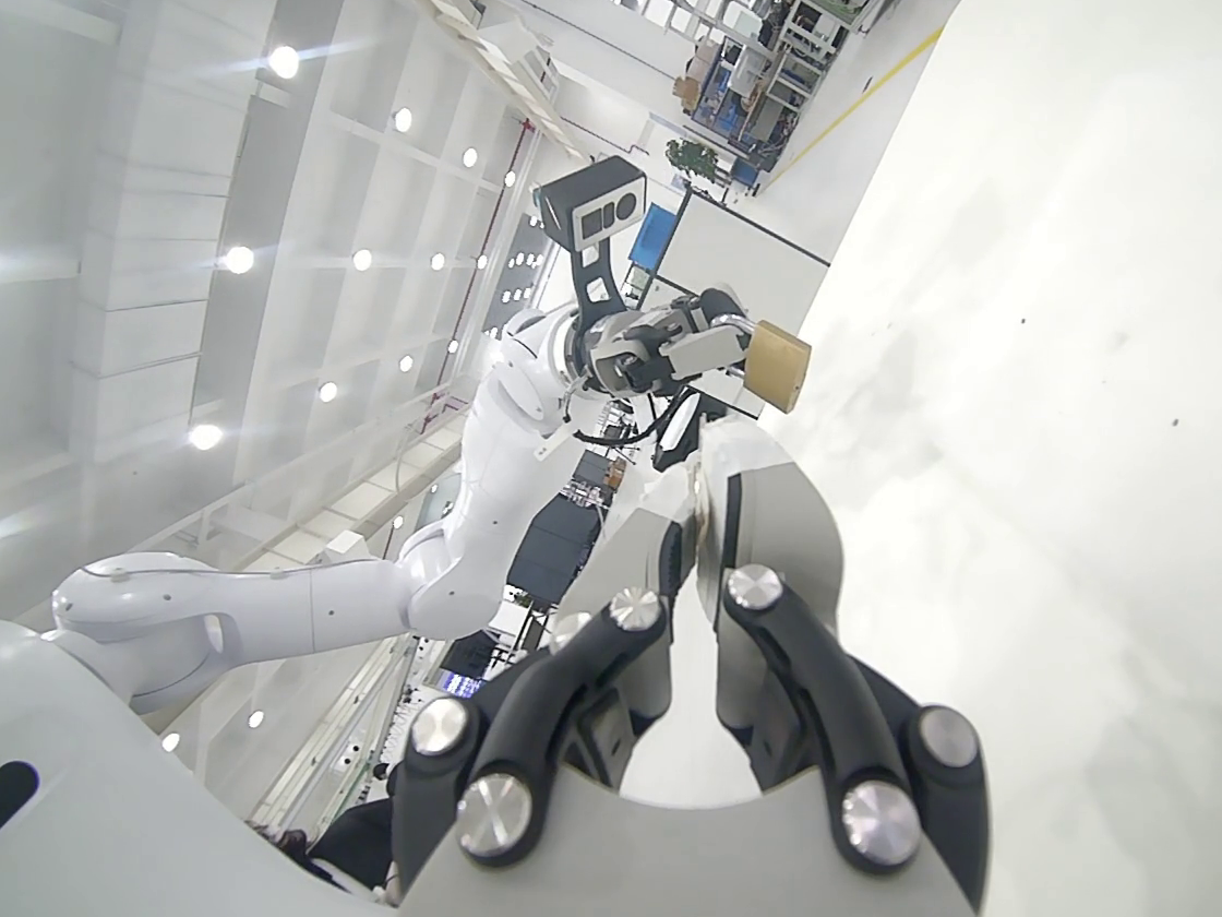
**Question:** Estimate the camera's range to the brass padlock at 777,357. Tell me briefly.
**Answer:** From the viewpoint of this photo, the brass padlock at 777,357 is 27.0 cm away.

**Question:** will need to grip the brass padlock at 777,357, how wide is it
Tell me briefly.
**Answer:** For the brass padlock at 777,357, the width is 3.2 cm.

